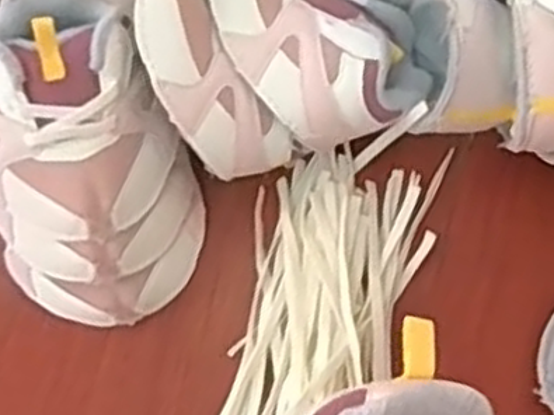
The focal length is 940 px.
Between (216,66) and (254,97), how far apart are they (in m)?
0.025

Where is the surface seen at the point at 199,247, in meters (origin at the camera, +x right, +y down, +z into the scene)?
(-0.043, 0.023, 0.550)

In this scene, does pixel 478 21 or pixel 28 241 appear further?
pixel 28 241

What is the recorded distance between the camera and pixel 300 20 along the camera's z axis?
19.64 inches

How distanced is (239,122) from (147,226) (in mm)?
75

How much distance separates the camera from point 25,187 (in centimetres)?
50.9

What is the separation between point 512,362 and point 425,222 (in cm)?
9.5

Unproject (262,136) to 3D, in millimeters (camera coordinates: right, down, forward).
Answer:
(-7, -38, 508)

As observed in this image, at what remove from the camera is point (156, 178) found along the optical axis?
519mm

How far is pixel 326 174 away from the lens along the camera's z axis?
539 millimetres

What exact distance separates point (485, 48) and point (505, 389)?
18.0 cm

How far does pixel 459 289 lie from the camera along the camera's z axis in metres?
0.522

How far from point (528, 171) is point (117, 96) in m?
0.232

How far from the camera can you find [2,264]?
1.867ft

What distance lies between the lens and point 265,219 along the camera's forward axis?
547mm

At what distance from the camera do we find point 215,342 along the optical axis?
1.736 feet

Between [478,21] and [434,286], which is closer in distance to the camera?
[478,21]

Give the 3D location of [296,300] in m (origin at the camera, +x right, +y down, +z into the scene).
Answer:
(0.012, 0.051, 0.517)

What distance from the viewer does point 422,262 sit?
1.732 feet

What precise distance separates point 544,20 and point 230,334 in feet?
0.786

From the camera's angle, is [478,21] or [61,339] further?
[61,339]
